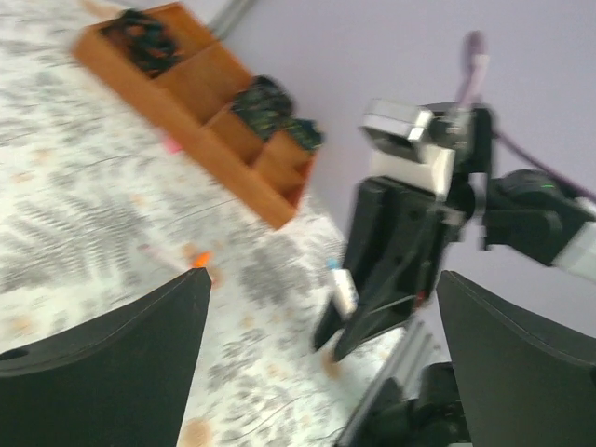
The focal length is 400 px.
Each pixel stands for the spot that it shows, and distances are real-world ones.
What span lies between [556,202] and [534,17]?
0.45 metres

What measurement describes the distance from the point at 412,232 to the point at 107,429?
0.22m

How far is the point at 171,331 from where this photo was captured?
0.12 m

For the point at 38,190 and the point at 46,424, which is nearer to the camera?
the point at 46,424

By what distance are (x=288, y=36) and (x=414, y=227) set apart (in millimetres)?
665

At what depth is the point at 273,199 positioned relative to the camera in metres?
0.58

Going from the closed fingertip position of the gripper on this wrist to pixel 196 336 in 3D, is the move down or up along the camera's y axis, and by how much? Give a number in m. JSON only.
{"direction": "down", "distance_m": 0.018}

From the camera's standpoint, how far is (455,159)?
0.32 m

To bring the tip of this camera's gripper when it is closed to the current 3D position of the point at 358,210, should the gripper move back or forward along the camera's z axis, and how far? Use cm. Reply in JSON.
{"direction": "forward", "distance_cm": 14.1}

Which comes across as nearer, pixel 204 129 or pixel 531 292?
pixel 204 129

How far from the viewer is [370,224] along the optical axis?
28.4 centimetres

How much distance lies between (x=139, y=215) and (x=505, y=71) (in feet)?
1.95

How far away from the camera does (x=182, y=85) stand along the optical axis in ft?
1.96

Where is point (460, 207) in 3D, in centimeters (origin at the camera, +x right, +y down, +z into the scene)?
(14.0, -1.4, 33.4)

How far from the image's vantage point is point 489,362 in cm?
9.9

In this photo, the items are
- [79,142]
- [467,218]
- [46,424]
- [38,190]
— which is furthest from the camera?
[79,142]

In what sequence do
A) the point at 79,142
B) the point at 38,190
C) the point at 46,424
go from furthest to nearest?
the point at 79,142 → the point at 38,190 → the point at 46,424

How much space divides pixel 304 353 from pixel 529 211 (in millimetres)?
322

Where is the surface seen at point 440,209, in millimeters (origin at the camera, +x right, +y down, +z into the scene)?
(98, -9, 267)

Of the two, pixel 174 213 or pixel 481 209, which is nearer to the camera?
pixel 481 209

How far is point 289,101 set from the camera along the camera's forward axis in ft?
2.36

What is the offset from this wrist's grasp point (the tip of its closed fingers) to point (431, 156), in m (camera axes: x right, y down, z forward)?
(0.082, -0.066, 0.120)

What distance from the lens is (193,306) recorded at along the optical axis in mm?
134

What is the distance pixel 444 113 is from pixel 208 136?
36.1 cm

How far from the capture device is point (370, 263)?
0.950 feet

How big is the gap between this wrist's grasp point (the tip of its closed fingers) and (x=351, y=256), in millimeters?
141

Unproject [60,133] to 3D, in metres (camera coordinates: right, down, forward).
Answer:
(-0.248, -0.094, 0.440)
